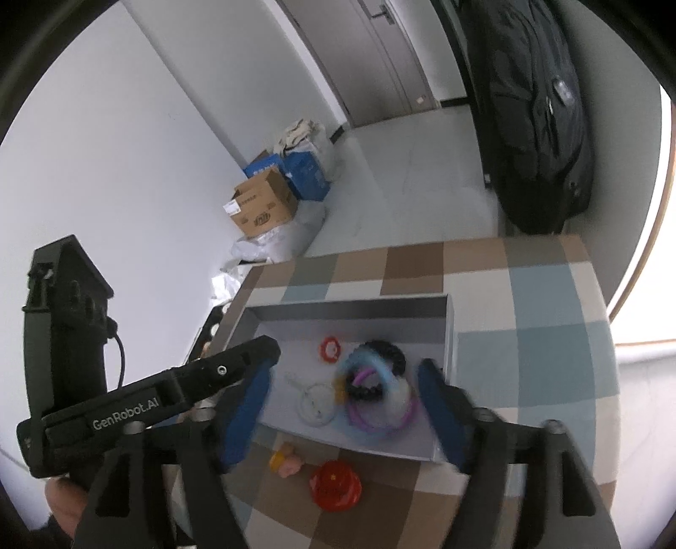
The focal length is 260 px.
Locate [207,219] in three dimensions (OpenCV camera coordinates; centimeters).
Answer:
(-61.8, -33.4, 101.6)

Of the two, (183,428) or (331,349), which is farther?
(331,349)

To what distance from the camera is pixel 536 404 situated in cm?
12.9

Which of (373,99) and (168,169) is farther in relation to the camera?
(373,99)

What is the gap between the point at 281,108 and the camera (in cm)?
141.3

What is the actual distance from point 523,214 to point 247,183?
1.127m

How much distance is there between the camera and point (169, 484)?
196 millimetres

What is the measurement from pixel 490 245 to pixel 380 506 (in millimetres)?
244

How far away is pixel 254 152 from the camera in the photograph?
1.267 m

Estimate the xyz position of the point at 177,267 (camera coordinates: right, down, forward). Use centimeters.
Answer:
(-68.7, -10.8, 90.3)

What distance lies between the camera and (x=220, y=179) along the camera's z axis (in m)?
1.056

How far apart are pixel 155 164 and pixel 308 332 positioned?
107.0cm

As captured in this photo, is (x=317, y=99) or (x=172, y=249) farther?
(x=317, y=99)

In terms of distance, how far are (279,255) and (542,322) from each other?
996mm

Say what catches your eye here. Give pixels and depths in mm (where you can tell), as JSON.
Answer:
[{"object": "purple ring", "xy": [380, 417]}, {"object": "light blue ring", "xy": [367, 367]}, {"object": "checked tabletop", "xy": [527, 295], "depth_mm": 178}, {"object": "black beaded ring", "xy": [387, 359]}]

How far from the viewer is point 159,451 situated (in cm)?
5.4

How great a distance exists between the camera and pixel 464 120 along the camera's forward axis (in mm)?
1398

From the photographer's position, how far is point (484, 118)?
0.317m
